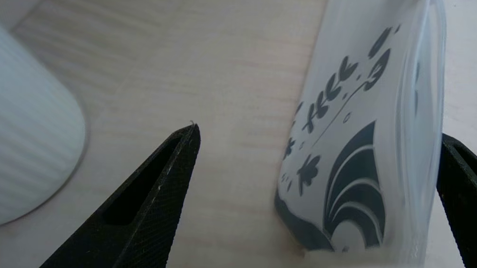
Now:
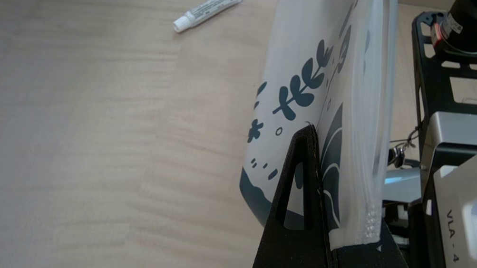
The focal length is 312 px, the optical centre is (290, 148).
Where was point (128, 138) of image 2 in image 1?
[325, 34]
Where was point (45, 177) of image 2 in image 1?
[250, 54]
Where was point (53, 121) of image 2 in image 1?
[256, 9]
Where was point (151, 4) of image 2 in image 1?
out of view
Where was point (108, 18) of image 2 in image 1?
out of view
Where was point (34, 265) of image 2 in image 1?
[242, 126]
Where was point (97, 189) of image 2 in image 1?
[297, 72]
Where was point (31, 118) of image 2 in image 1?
[238, 4]
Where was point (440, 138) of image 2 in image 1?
out of view
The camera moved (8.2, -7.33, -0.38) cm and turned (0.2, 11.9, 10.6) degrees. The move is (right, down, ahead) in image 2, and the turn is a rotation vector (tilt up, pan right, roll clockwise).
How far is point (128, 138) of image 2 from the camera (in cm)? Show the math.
In image 1: (325, 34)
Lens distortion: small
With the camera's turn undone = (325, 34) rotated by (-0.2, -11.9, -10.6) degrees = (239, 36)
Shift in x = 239 - 128 = 111 px
Pixels from centre = 239 - 290 = -51 px
Depth = (focal length × move right - pixels from centre × move ahead) / shift = (312 × 8.2 - (-51) × (-0.38)) / 111 = (2558.4 - 19.38) / 111 = 2539.02 / 111 = 22.9 cm
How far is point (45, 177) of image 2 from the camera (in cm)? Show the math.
In image 1: (250, 54)
Lens distortion: small
With the camera's turn undone = (250, 54) rotated by (-0.2, -11.9, -10.6) degrees = (164, 66)
Shift in x = 164 - 45 = 119 px
Pixels from centre = 164 - 290 = -126 px
Depth = (focal length × move right - pixels from centre × move ahead) / shift = (312 × 8.2 - (-126) × (-0.38)) / 119 = (2558.4 - 47.88) / 119 = 2510.52 / 119 = 21.1 cm
